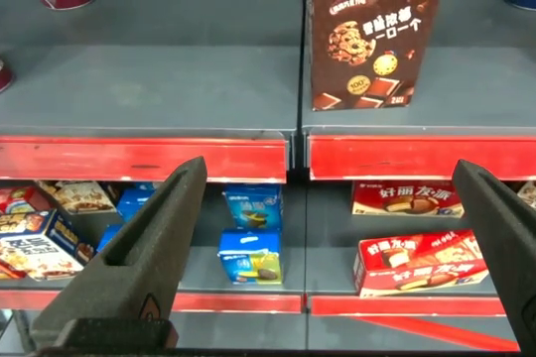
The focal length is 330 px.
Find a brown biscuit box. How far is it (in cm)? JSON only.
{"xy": [368, 35], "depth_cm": 25.1}
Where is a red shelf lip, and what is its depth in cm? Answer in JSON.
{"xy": [47, 158], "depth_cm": 28.9}
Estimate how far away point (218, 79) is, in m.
0.337
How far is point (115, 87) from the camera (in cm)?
32.6
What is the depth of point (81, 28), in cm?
40.2
